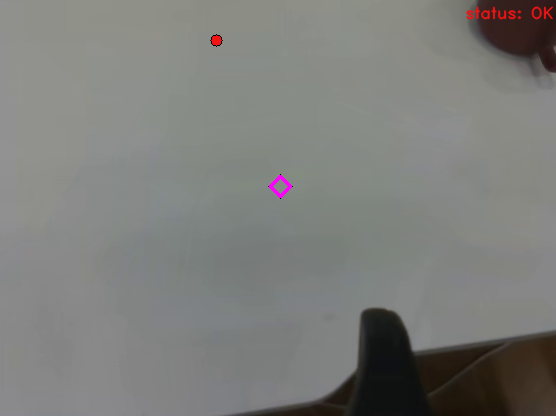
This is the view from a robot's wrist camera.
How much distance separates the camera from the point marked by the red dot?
61 centimeters
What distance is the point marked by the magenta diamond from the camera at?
54 centimeters
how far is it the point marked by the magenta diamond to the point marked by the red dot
18 centimeters
